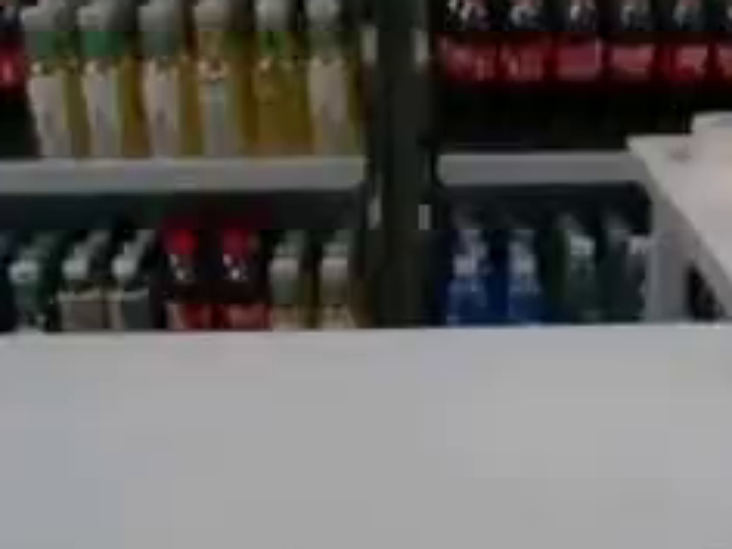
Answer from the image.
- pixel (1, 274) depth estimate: 1.51 meters
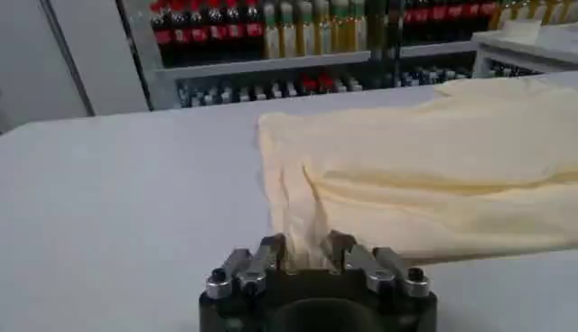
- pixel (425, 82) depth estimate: 1.34 meters
